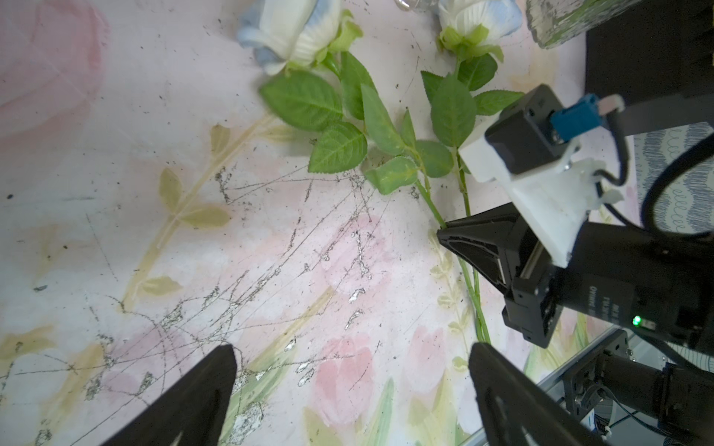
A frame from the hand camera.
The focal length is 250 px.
gripper lateral delta to the white rose at [291, 30]: Left: 42 millimetres
distance from camera to the white rose at [291, 30]: 175 millimetres
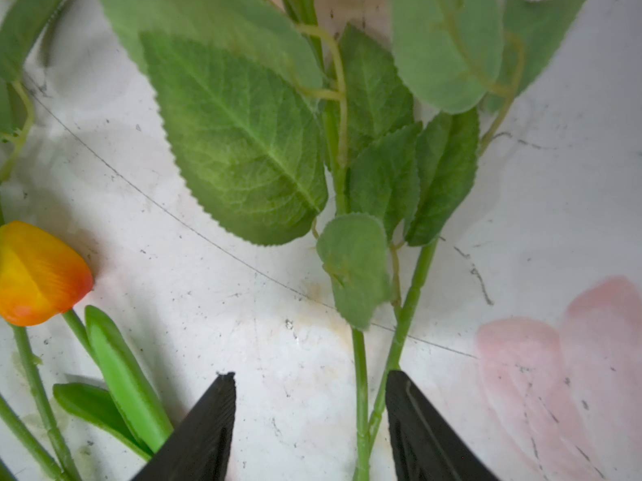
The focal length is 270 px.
gripper lateral delta to the orange tulip: Left: 117 millimetres
distance from camera to the orange tulip: 118 millimetres
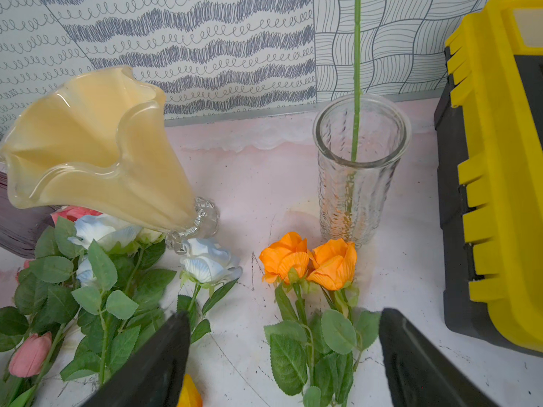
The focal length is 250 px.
gripper lateral delta to the pink bud at [28, 358]: Left: 319 millimetres
distance from camera to the orange tulip at [335, 255]: 307 millimetres
